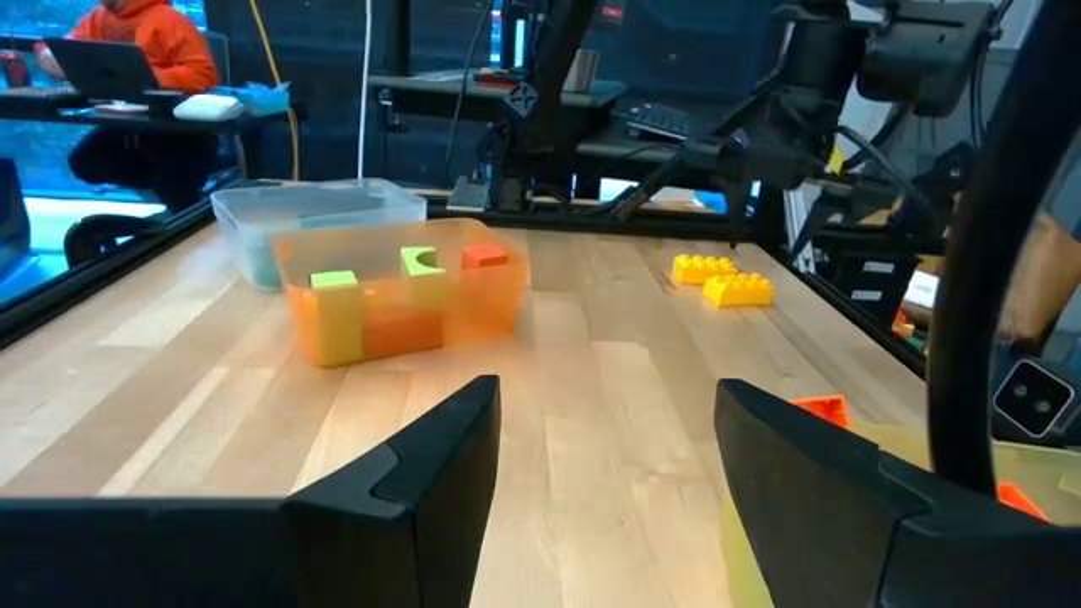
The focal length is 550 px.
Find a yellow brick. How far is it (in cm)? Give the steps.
Position in the image: (693, 267)
Opposite edges: (673, 270), (737, 270)
Size in pixels = 737 − 673 = 64 px
True size ≈ 7.0 cm
Distance from the camera = focal length × true size / size in pixels = 550 × 7.0 / 64 = 60.2 cm
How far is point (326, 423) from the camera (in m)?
0.347
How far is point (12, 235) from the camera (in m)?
2.523
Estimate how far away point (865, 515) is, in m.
0.063
